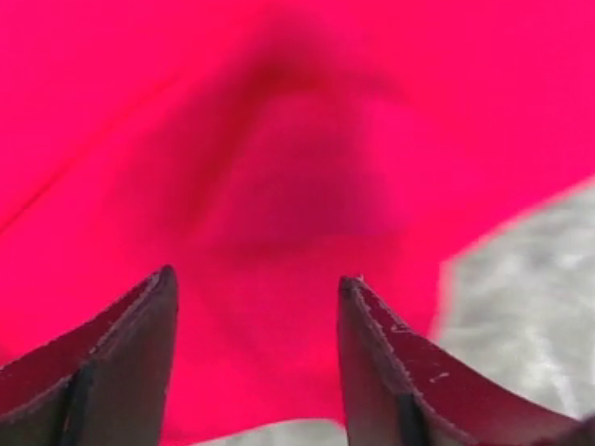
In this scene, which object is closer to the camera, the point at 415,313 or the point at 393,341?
the point at 393,341

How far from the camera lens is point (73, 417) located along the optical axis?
0.077 meters

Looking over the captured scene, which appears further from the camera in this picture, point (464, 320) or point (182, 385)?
point (464, 320)

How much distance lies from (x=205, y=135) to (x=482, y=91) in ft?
0.346

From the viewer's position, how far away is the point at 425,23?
0.225 meters

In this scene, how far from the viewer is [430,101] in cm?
23.2

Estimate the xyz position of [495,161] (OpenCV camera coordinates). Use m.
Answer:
(0.076, -0.024, 0.244)

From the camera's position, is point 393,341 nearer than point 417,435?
No

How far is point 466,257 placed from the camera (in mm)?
256

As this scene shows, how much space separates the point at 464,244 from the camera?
0.814 ft

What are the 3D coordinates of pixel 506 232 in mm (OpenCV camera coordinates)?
(85, 4, 259)

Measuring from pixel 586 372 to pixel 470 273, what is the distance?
0.261 ft

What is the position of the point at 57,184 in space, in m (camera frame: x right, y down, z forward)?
(-0.076, -0.012, 0.198)

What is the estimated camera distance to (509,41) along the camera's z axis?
0.237m

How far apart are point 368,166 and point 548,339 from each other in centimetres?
11.8

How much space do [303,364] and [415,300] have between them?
49 millimetres

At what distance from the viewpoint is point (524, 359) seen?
0.899 ft

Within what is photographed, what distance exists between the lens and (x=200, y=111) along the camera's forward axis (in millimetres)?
207

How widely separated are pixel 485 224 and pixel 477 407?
0.598 feet

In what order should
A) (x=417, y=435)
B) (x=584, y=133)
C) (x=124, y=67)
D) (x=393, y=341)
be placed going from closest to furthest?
(x=417, y=435)
(x=393, y=341)
(x=124, y=67)
(x=584, y=133)

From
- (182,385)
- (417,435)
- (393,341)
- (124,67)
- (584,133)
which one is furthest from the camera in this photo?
(584,133)

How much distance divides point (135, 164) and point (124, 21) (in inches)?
1.76

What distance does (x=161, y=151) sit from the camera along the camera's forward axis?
20.6 cm
